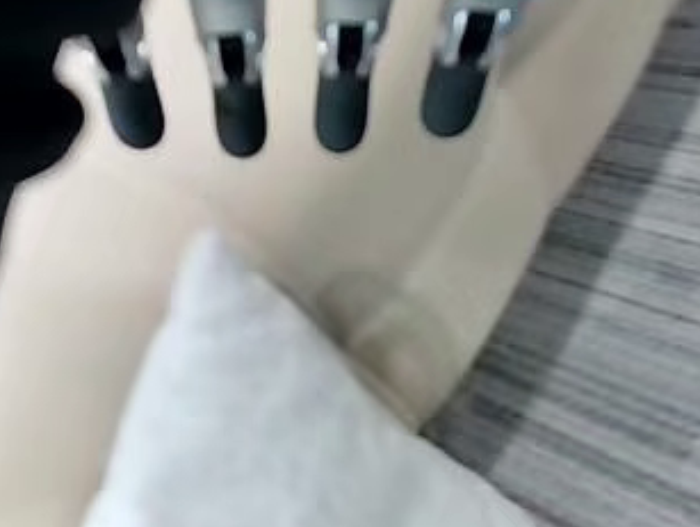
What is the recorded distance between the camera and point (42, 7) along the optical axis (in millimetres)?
59

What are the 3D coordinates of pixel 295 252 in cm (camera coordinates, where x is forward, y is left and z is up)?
(36.2, 2.8, 0.6)

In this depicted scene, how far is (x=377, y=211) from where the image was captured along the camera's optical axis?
0.39 meters

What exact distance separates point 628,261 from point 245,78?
0.49 metres

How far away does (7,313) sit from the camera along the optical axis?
289 millimetres

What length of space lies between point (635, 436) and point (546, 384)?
7.0cm

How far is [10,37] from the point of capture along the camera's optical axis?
0.06 metres

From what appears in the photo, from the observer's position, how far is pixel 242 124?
0.556ft

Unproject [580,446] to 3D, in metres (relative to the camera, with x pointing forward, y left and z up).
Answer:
(0.529, -0.162, -0.130)

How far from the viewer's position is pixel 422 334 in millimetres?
444

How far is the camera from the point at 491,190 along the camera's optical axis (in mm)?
449

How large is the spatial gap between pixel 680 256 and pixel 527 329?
0.12 metres

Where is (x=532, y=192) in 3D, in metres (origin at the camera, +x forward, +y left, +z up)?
(0.490, -0.119, 0.047)

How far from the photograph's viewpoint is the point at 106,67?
143 mm

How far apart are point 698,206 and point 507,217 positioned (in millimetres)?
200

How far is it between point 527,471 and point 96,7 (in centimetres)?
52.4

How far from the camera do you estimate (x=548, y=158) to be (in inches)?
19.35
